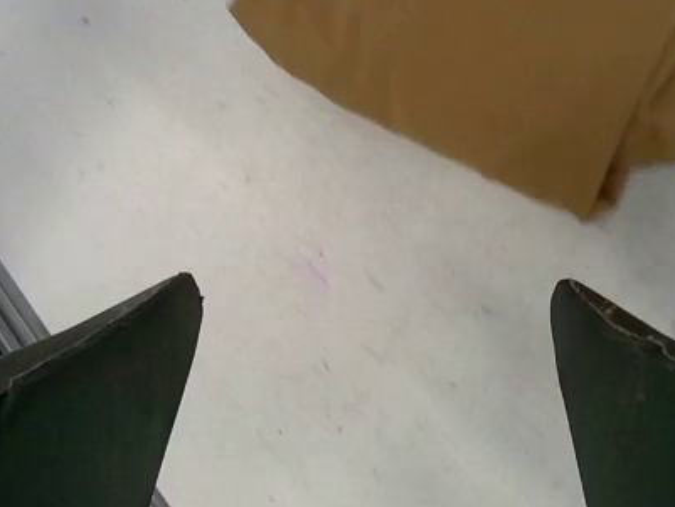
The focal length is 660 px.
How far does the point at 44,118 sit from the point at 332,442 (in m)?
0.336

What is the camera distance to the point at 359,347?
0.333 meters

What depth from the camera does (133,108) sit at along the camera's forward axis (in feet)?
1.447

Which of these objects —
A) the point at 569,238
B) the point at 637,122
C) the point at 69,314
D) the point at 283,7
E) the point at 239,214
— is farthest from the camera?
the point at 69,314

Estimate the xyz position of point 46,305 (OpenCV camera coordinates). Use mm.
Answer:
(-215, 38, 512)

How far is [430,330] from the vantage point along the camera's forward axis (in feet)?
1.006

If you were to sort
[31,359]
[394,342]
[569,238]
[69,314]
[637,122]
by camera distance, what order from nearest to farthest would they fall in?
[31,359]
[637,122]
[569,238]
[394,342]
[69,314]

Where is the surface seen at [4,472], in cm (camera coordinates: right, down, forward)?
(-3.9, 2.6, 8.3)

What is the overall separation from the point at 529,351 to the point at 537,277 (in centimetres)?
3.2

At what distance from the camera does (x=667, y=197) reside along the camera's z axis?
23.9 cm

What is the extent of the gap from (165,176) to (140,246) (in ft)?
0.168

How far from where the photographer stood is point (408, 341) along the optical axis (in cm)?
31.4

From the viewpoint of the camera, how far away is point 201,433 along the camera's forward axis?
1.338 ft

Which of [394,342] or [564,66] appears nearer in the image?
[564,66]

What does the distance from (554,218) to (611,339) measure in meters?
0.170

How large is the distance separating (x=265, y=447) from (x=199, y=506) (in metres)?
0.070

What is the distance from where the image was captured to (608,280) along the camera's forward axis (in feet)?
0.835

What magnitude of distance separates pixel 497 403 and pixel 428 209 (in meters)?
0.092

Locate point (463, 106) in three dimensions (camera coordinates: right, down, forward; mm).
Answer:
(49, -57, 250)

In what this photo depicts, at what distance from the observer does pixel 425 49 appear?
0.840ft

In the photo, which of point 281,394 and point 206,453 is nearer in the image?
point 281,394

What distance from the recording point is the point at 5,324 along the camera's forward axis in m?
0.553

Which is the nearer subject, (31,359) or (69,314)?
(31,359)
